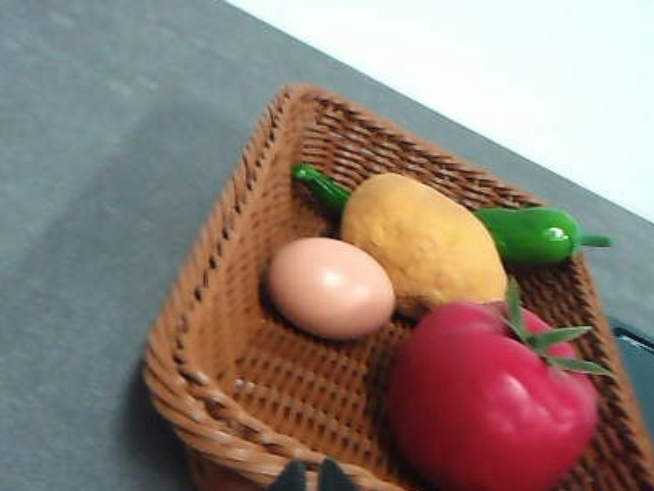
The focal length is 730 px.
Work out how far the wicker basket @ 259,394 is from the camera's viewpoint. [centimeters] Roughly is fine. Around 29 cm
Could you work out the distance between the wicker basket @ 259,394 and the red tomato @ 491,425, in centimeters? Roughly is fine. Around 9 cm
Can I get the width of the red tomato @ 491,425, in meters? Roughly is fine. Around 0.08 m
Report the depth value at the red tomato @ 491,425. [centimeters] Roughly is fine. Around 26 cm
